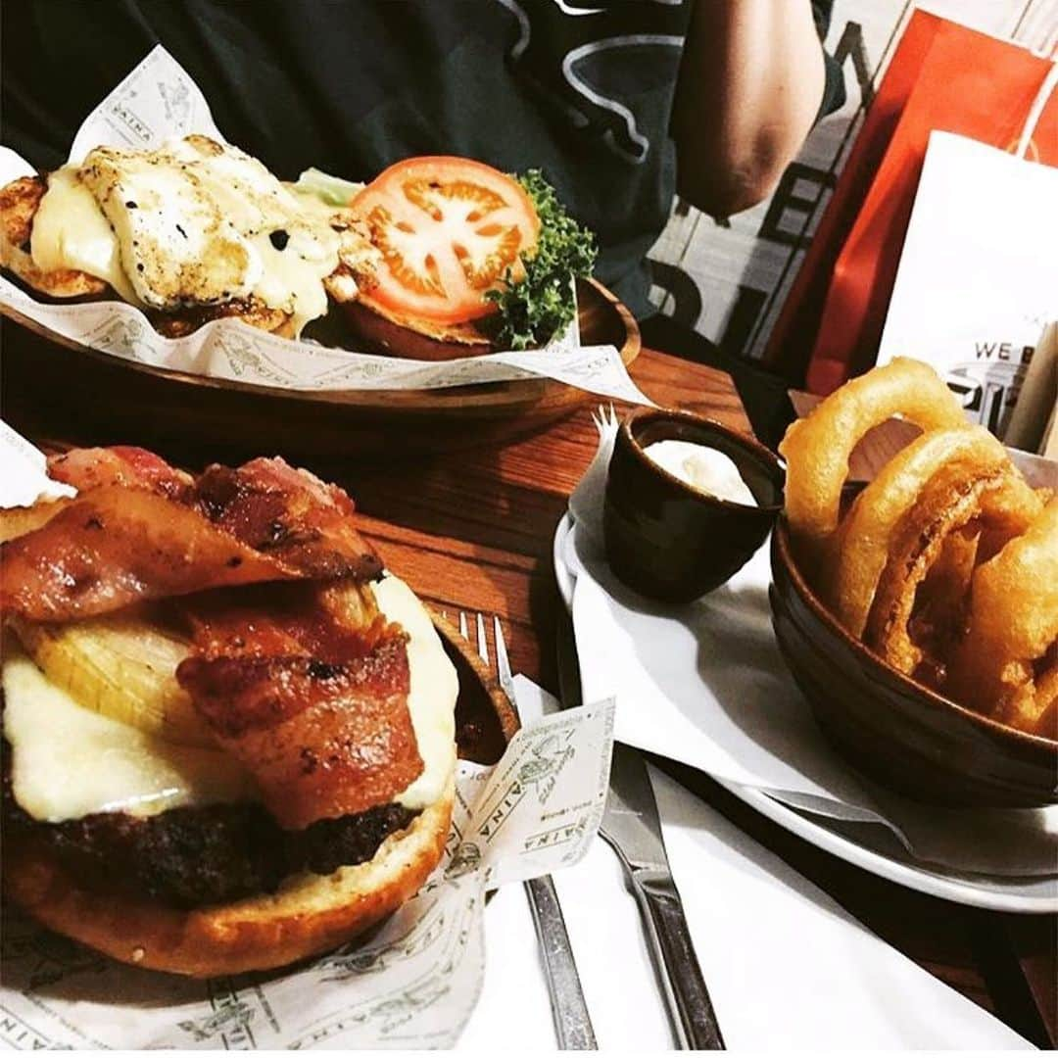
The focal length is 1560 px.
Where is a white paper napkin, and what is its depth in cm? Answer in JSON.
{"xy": [739, 953], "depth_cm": 45.2}
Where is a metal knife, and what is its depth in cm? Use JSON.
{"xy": [649, 876], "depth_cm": 45.6}
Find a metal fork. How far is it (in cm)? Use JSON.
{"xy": [545, 891], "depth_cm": 43.6}
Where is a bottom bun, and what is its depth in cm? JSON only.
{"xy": [235, 922], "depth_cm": 37.1}
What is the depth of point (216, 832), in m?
0.365
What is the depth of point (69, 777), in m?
0.355
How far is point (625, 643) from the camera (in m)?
0.543
